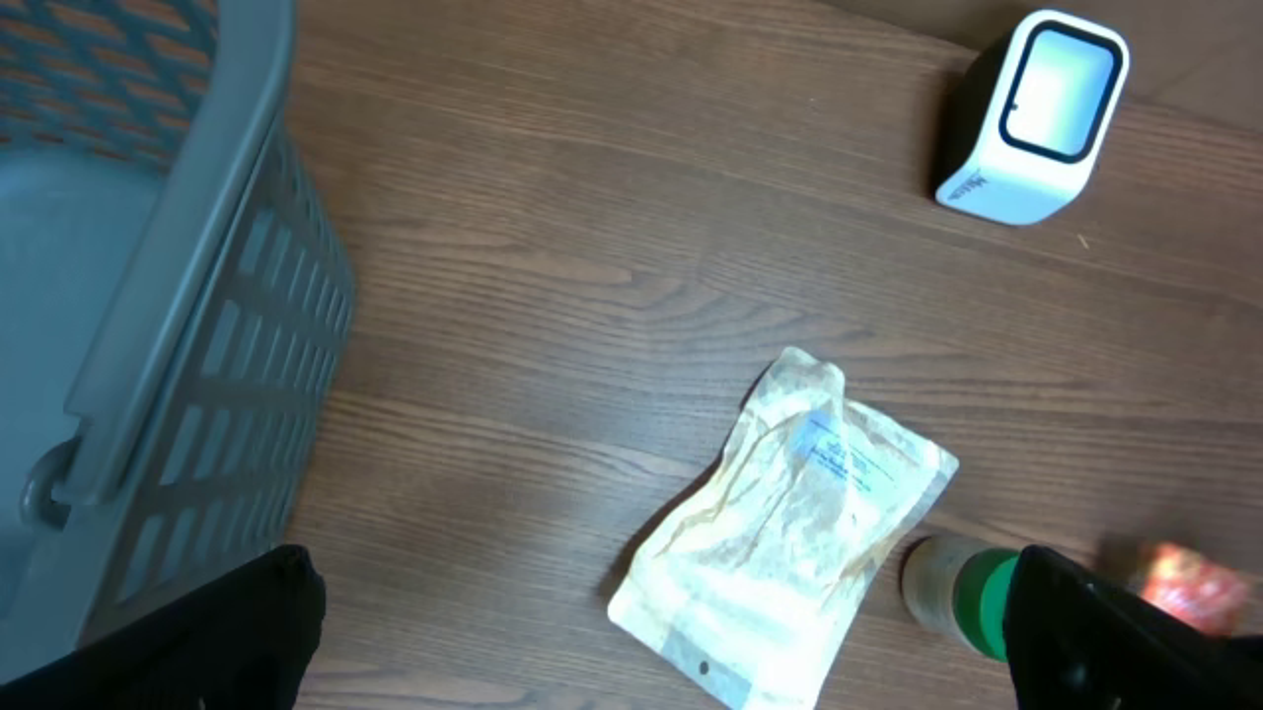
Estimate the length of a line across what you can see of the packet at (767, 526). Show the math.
Real span ≈ 12.3 cm
Edge pixels: (707, 483), (863, 594)
Span in pixels = √((863 − 707)² + (594 − 483)²) = 191 px
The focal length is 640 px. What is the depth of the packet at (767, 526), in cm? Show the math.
Depth = focal length × real span ÷ span in pixels = 640 × 12.3 ÷ 191 = 41.2 cm
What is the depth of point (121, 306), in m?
0.160
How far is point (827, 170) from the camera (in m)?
0.490
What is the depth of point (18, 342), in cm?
37.4
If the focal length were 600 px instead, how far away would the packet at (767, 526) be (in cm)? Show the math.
Depth = focal length × real span ÷ span in pixels = 600 × 12.3 ÷ 191 = 38.6 cm
